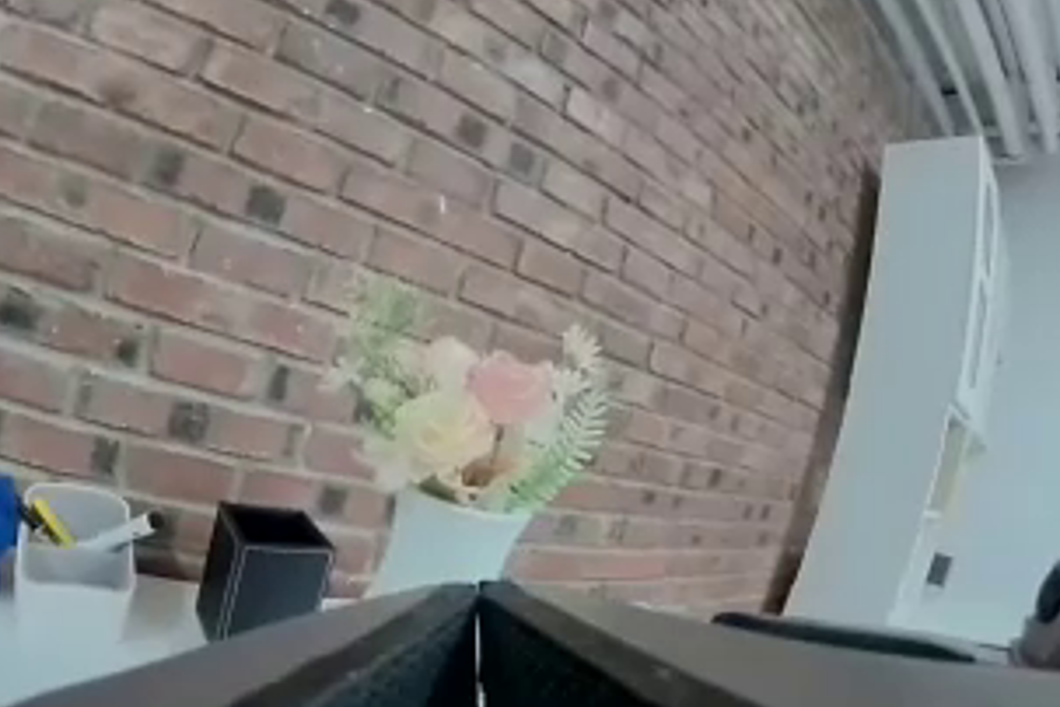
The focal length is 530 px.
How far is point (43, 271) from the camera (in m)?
0.420
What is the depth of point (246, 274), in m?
0.516
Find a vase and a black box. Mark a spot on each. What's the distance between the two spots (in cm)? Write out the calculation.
Vase: pixel (442, 544), depth ≈ 26.6 cm
Black box: pixel (271, 558), depth ≈ 39.4 cm
Difference in the image plane ≈ 16.6 cm
Depth difference = 39.4 - 26.6 = 12.8 cm
Straight-line distance = √(difference in the image plane² + depth difference²) = √(16.6² + 12.8²) = 21.0 cm
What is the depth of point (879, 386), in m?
1.034
